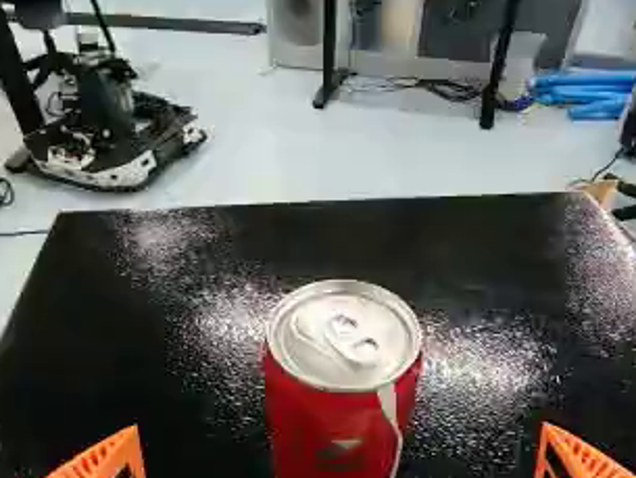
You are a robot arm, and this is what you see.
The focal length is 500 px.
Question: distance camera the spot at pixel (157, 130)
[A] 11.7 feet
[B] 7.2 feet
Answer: B

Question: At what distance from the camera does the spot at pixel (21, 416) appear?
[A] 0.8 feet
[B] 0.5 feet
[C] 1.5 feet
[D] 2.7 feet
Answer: A

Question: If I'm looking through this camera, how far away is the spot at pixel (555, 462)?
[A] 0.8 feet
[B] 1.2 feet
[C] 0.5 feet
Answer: C

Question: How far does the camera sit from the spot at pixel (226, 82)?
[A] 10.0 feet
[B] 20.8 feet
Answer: A

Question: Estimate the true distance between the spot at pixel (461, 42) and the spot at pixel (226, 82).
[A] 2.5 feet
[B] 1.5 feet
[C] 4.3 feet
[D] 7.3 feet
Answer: C

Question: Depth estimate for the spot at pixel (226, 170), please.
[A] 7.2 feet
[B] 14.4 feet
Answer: A

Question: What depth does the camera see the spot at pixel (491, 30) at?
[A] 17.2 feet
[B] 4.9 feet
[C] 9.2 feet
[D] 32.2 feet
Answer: C

